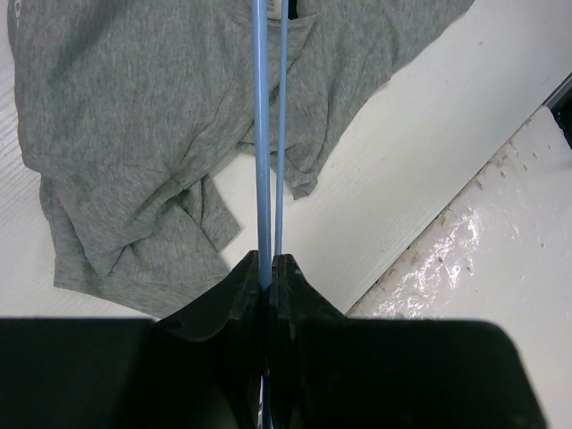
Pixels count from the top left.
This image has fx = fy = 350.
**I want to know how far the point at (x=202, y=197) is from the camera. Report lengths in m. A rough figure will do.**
0.26

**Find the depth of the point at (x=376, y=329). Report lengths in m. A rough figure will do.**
0.03

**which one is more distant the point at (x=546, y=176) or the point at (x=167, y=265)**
point at (x=546, y=176)

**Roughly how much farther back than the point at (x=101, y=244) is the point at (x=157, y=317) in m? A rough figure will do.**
0.04

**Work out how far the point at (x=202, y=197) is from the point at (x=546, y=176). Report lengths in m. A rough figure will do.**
0.36

